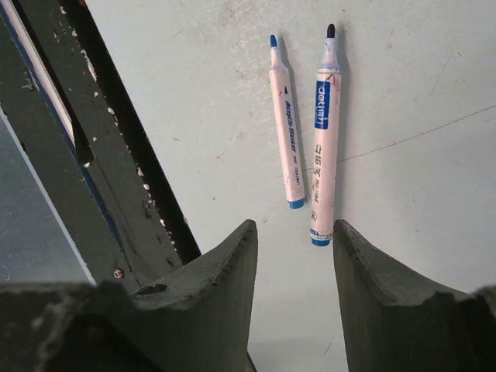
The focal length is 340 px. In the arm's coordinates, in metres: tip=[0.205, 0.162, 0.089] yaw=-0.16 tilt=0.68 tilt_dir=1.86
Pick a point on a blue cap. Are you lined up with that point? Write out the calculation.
Blue cap: at (296, 204)
Where the gripper would land if lowered straight down: (332, 185)
Offset right in the picture ~ -0.025 m
Offset up in the picture ~ -0.017 m
Picture right, in the arm's axes = (cos(yaw), sin(yaw)) = (cos(-0.16), sin(-0.16)) = (0.987, -0.159)
Picture up, in the arm's axes = (-sin(yaw), cos(yaw)) = (0.159, 0.987)
Move = offset right * picture right + offset up * picture up = -0.025 * (0.987, -0.159) + (-0.017) * (0.159, 0.987) = (-0.027, -0.013) m
Target = tip + move = (0.205, 0.162) + (-0.027, -0.013) = (0.178, 0.149) m
Distance to move = sqrt((-0.027)**2 + (-0.013)**2) = 0.030 m
Lined up (within 0.02 m)? 0.030 >= 0.02, so no
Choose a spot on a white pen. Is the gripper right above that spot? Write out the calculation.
White pen: at (328, 77)
Where the gripper would land if lowered straight down: (332, 185)
Offset right in the picture ~ -0.001 m
Offset up in the picture ~ 0.065 m
Picture right, in the arm's axes = (cos(yaw), sin(yaw)) = (cos(-0.16), sin(-0.16)) = (0.987, -0.159)
Picture up, in the arm's axes = (-sin(yaw), cos(yaw)) = (0.159, 0.987)
Move = offset right * picture right + offset up * picture up = -0.001 * (0.987, -0.159) + 0.065 * (0.159, 0.987) = (0.009, 0.064) m
Target = tip + move = (0.205, 0.162) + (0.009, 0.064) = (0.214, 0.226) m
Distance to move = sqrt(0.009**2 + 0.064**2) = 0.065 m
Lined up (within 0.02 m)? 0.065 >= 0.02, so no
